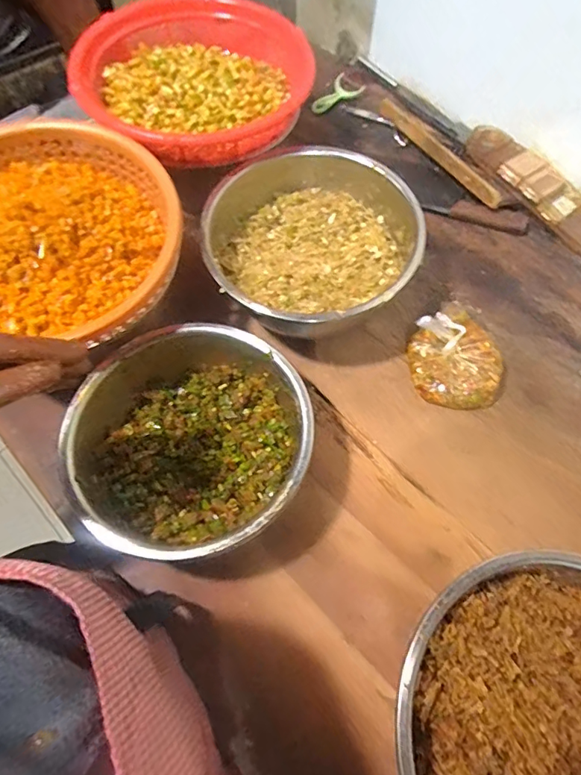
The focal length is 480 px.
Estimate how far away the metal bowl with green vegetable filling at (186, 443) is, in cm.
53.8
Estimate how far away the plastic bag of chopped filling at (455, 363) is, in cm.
62.9
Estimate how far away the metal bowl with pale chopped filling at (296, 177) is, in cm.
65.0
